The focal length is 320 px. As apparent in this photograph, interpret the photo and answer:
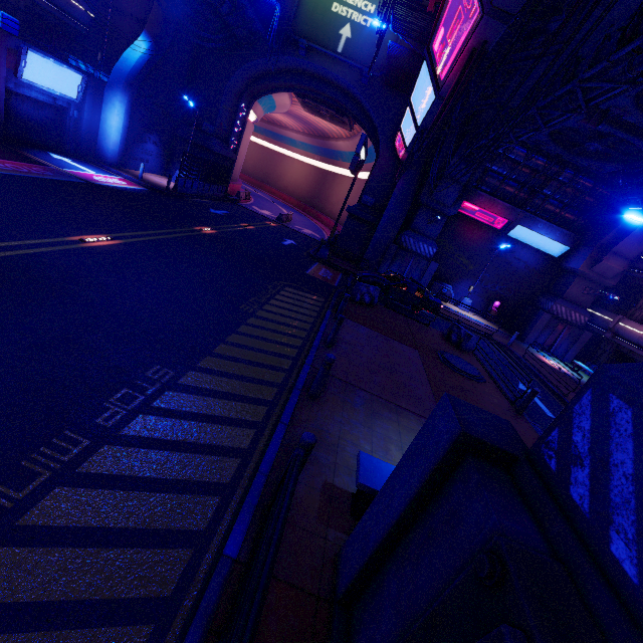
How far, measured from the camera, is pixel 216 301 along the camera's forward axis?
996 centimetres

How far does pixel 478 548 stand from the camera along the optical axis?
2.18 metres

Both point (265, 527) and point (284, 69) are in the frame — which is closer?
point (265, 527)

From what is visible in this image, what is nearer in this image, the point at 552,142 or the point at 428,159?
the point at 552,142

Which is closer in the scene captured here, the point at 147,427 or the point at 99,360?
the point at 147,427

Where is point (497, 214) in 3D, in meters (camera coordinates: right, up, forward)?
(13.84, 8.40, 25.23)

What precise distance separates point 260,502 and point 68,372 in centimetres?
383

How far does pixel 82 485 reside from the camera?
389 centimetres

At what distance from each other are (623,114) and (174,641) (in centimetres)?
2043

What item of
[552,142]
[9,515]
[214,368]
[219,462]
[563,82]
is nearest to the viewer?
[9,515]

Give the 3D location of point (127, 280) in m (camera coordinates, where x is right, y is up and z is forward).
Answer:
(-5.36, 1.12, 8.87)

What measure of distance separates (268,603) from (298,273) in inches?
582

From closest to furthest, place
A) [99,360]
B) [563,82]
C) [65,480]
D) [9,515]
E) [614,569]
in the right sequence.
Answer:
[614,569], [9,515], [65,480], [99,360], [563,82]

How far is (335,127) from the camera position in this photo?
4081cm

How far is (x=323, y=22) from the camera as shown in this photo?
22.5m

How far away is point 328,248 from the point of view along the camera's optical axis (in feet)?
73.9

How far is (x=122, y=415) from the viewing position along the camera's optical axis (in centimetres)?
498

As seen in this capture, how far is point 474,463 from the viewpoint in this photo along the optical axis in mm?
2633

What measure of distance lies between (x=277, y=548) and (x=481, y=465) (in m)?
1.84

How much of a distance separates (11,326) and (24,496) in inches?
142

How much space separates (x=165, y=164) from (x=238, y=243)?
1544 centimetres

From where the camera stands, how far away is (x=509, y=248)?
26875 mm

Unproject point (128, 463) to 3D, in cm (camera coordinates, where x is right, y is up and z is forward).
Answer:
(-262, -192, 435)
